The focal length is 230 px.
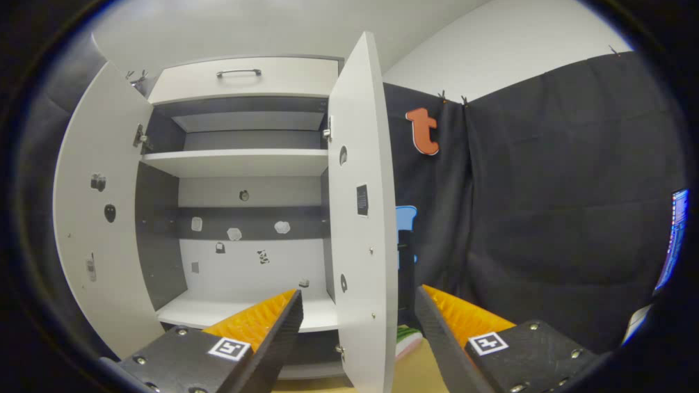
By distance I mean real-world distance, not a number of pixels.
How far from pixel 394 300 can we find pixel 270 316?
155 millimetres

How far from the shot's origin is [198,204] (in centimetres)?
59.7

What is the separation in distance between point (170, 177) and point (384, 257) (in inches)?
25.99

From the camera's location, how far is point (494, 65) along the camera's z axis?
0.976 m

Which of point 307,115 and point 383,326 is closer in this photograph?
point 383,326

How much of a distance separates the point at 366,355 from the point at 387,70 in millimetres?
2787

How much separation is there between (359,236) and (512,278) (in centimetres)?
92.6

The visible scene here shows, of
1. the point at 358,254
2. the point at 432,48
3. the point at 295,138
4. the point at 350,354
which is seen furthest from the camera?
the point at 432,48

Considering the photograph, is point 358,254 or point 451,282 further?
point 451,282

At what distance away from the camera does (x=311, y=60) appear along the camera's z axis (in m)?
0.486

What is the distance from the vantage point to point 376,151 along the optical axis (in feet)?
0.780

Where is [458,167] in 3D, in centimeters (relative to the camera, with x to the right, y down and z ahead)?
(54.8, -16.4, 101.8)

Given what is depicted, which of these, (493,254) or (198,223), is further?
(493,254)

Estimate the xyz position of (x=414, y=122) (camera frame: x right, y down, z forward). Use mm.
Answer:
(315, -407, 995)

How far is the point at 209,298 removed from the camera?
0.568 m

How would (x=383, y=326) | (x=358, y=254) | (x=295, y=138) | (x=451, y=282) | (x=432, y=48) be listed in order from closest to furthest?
(x=383, y=326), (x=358, y=254), (x=295, y=138), (x=451, y=282), (x=432, y=48)

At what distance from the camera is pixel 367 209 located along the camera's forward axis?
264 millimetres

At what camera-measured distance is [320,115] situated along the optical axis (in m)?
0.602

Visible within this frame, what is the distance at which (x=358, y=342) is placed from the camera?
31.0 cm

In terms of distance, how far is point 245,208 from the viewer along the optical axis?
0.659 metres

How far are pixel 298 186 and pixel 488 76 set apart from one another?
1395mm

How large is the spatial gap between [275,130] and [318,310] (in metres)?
0.662

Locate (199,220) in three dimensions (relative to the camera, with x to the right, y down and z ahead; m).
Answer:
(-0.481, 0.084, 0.594)
